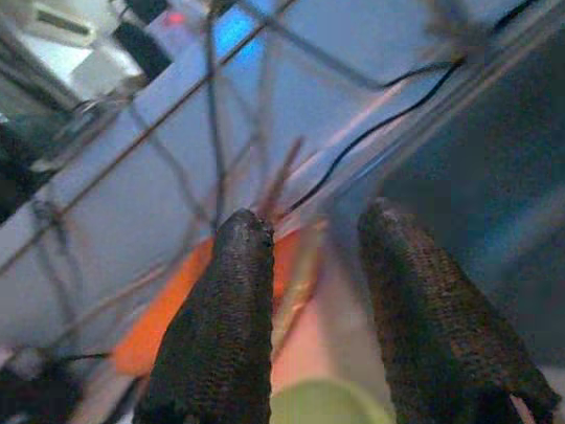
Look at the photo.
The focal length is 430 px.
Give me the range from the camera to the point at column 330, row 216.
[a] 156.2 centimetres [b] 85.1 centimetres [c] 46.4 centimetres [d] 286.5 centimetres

[c] 46.4 centimetres

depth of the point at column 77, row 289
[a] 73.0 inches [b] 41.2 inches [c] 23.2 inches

[c] 23.2 inches

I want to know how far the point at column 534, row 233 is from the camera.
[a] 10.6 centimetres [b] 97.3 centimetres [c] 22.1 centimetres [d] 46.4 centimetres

[d] 46.4 centimetres

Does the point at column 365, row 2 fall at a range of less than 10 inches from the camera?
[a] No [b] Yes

[a] No

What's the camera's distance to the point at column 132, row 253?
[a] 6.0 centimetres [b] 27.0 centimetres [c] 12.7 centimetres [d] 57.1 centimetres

[d] 57.1 centimetres

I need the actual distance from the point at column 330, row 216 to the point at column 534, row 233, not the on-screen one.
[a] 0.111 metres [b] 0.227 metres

[b] 0.227 metres

